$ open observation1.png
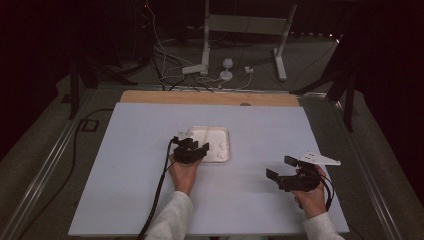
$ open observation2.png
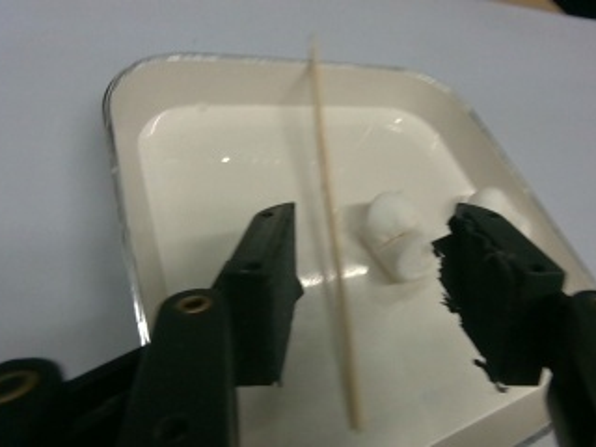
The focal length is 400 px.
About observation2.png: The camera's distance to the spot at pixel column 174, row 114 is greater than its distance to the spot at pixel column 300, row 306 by 2.7 centimeters.
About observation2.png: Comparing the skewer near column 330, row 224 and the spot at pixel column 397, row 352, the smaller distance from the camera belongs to the spot at pixel column 397, row 352.
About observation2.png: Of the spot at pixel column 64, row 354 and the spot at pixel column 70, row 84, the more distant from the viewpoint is the spot at pixel column 70, row 84.
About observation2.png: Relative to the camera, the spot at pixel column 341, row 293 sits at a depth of 12.6 centimeters.
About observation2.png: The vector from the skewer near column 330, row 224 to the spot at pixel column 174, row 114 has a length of 6.9 centimeters.
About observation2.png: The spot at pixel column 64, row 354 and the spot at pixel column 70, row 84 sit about 9.6 centimeters from each other.
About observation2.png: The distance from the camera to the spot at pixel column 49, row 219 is 11.9 centimeters.
